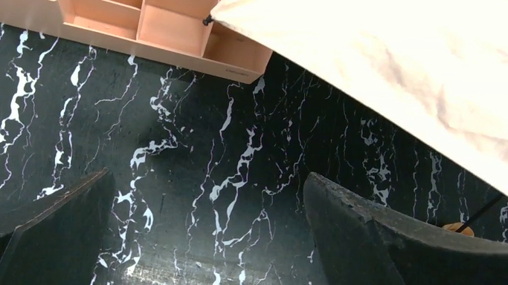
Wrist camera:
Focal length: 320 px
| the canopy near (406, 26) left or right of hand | right |
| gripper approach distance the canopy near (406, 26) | 0.03 meters |
